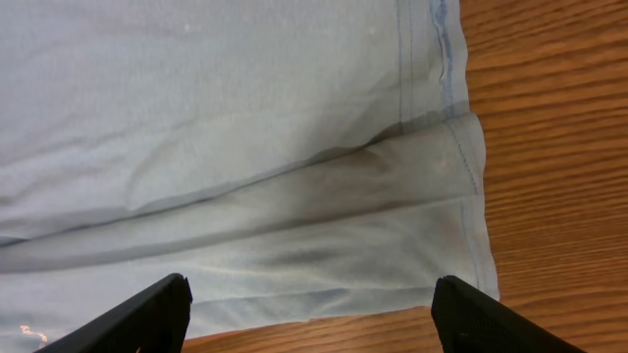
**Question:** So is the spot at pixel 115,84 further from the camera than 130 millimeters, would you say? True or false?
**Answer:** True

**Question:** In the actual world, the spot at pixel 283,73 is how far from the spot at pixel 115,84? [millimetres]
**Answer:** 114 millimeters

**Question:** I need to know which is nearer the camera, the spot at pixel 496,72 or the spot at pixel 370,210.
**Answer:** The spot at pixel 496,72

